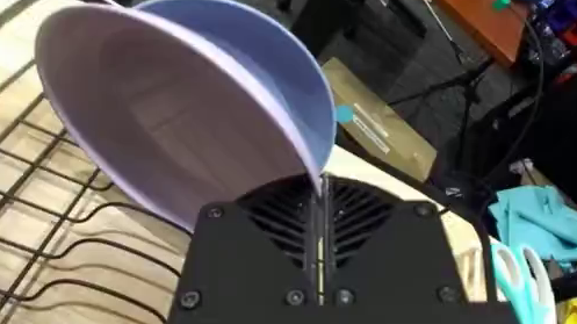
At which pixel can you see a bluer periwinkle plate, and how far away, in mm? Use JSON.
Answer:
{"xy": [276, 71], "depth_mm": 285}

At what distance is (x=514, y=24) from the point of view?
4.429 ft

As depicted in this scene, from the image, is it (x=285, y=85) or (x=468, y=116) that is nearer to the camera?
(x=285, y=85)

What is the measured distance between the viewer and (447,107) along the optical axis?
226.8cm

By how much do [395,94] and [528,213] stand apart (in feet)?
2.749

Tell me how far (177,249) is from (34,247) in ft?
0.302

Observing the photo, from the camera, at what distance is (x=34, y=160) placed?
0.319 m

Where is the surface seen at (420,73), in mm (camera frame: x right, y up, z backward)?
(749, 500, -2342)

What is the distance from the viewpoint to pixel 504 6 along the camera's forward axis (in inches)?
53.07

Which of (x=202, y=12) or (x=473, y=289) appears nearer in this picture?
(x=202, y=12)

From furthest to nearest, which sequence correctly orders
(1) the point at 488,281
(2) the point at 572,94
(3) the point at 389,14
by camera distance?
(3) the point at 389,14 → (2) the point at 572,94 → (1) the point at 488,281

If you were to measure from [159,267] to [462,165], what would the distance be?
1.968 meters

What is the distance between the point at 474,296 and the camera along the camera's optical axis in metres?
0.394

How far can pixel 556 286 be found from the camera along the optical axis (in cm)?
122.1

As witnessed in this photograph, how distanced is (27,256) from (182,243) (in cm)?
10.0

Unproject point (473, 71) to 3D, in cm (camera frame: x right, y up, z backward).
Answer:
(89.6, 44.0, -199.4)

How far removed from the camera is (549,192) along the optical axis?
6.274 feet

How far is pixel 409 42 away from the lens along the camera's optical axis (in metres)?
2.478
